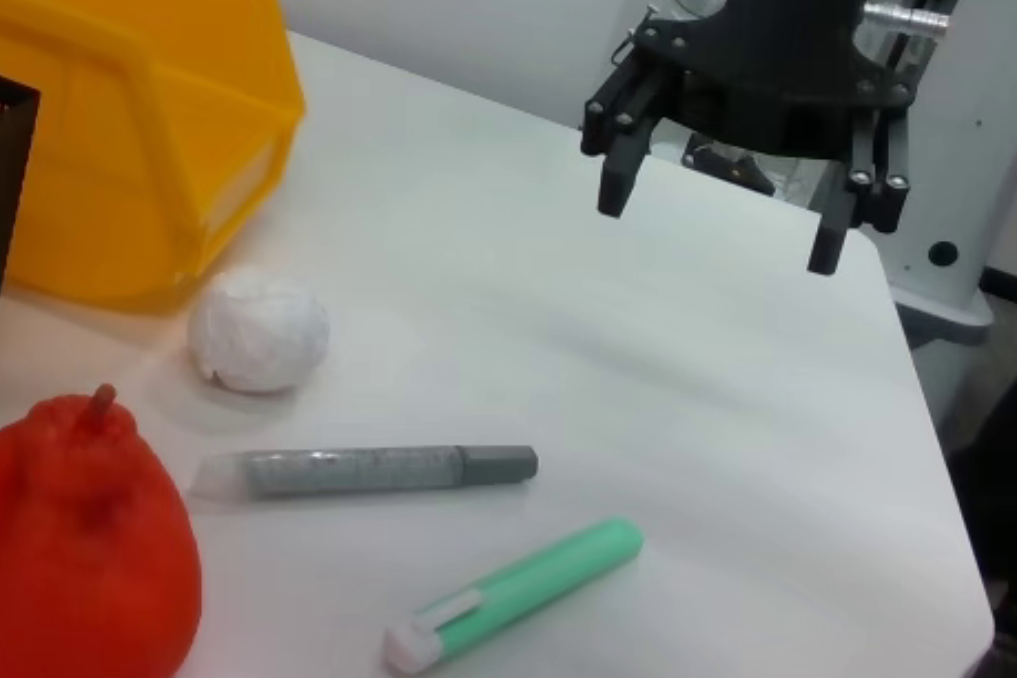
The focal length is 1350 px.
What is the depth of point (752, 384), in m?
0.636
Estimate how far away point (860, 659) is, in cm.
47.4
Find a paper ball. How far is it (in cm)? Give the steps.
Location: (260, 331)
Opposite edges: (192, 310), (320, 358)
Apparent size = sqrt((320 - 192)**2 + (358 - 310)**2) = 137 px
Actual size ~ 5.1 cm
Distance = focal length * actual size / apparent size = 1350 * 5.1 / 137 = 50.3 cm
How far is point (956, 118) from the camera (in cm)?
201.9
